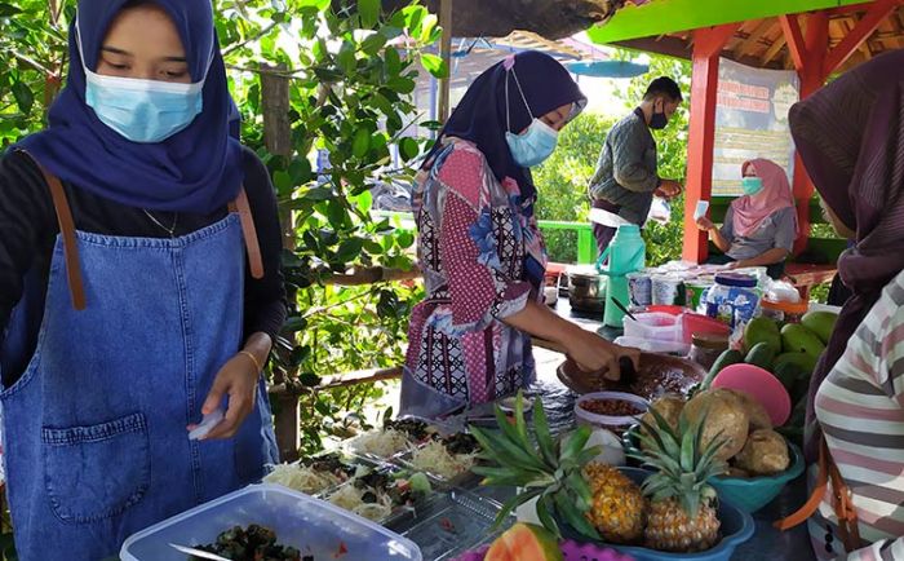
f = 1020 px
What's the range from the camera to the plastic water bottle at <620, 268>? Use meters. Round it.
Depth: 2.93 m.
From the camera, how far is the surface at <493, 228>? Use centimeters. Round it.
The camera is 196 cm from the surface at <493, 228>.
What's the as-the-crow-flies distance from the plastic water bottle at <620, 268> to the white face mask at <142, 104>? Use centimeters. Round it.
Around 172 cm, point to point.
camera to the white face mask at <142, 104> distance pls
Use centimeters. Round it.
Its depth is about 150 cm.
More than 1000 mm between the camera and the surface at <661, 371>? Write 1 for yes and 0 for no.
1
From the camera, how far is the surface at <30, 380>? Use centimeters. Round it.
It's about 147 cm away.
